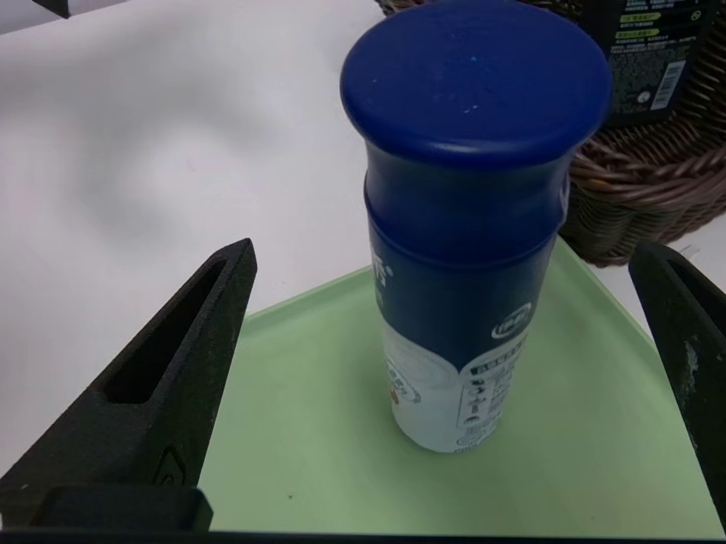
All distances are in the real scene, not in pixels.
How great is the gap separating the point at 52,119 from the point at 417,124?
42.0 cm

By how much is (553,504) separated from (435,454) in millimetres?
54

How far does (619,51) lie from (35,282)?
36.8 centimetres

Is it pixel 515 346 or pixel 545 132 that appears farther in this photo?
pixel 515 346

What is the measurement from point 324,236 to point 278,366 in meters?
0.09

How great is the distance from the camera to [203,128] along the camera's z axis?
0.38 metres

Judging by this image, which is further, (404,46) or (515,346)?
(515,346)

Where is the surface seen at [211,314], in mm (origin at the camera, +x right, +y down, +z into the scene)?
(-28, 8, 95)

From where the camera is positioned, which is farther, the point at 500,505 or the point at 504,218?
the point at 500,505

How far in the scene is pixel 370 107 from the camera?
8.4 centimetres

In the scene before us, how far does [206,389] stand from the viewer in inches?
3.64

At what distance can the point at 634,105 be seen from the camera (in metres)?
0.30

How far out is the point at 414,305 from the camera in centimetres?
12.0

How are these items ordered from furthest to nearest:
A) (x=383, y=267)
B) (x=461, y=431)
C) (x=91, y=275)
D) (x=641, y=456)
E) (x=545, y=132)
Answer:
(x=91, y=275) > (x=641, y=456) > (x=461, y=431) > (x=383, y=267) > (x=545, y=132)

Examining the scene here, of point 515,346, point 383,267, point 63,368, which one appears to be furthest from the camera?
point 63,368

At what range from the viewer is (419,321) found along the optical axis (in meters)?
0.12

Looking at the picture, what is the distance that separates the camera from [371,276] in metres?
0.28

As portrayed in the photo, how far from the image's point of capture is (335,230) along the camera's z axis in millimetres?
307

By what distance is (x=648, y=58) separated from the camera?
27.4cm

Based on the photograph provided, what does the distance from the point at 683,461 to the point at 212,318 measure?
0.707ft

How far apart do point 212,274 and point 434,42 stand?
2.55 inches

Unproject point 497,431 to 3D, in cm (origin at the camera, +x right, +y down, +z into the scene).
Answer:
(6.2, 7.4, 22.2)

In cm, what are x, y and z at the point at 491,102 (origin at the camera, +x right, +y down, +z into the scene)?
(2.2, -2.9, 8.1)
